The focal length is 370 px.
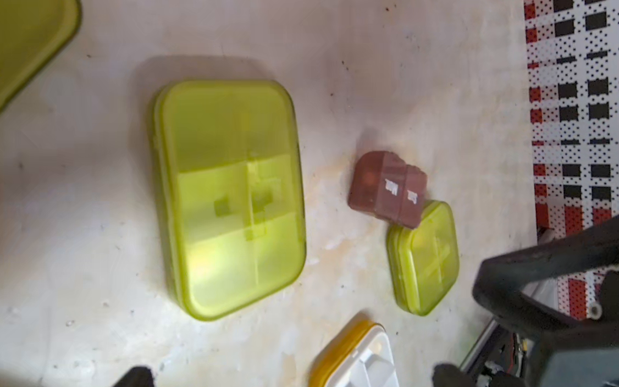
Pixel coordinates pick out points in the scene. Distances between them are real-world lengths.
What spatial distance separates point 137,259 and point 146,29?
3.58 inches

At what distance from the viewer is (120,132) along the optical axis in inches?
5.71

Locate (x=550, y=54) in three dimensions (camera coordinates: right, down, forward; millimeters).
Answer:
(336, -184, 530)

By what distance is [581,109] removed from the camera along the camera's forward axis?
53.0 cm

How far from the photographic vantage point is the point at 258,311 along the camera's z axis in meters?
0.202

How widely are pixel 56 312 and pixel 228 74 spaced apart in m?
0.119

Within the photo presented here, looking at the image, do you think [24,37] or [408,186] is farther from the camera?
[408,186]

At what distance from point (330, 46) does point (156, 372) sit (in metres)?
0.190

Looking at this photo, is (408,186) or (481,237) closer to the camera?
(408,186)

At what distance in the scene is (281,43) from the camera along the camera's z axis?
200 mm

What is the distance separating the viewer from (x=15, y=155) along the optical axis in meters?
0.121

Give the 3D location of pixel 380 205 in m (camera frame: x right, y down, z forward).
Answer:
(0.044, 0.007, 0.237)

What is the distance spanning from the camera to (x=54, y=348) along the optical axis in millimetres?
135

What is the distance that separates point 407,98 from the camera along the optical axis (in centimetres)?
29.2

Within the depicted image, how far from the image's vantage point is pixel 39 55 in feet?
0.400

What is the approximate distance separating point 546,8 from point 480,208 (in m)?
0.311

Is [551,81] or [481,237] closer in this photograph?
[481,237]
